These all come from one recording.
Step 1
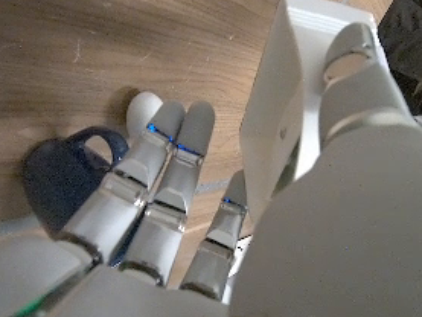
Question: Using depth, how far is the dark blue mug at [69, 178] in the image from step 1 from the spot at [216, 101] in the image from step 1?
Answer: 25.6 centimeters

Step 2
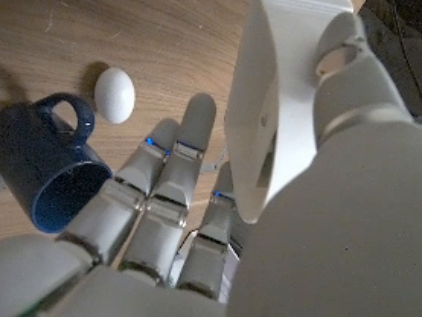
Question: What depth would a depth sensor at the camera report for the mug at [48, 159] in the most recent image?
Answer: 30.5 centimeters

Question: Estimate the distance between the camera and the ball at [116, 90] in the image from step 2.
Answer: 39.7 centimeters

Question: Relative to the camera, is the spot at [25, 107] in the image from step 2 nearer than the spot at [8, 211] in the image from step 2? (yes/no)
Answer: yes

